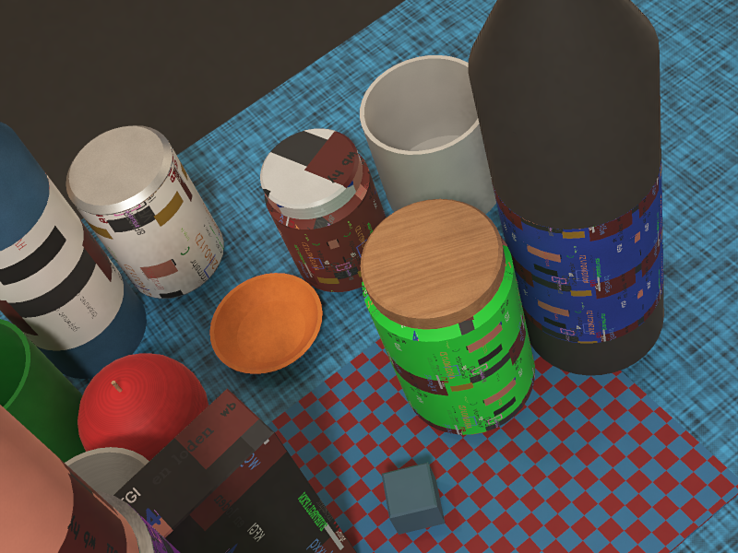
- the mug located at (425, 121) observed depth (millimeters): 793
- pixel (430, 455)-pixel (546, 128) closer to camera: pixel (546, 128)
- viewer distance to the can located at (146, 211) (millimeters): 707
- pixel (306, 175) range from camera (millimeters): 688
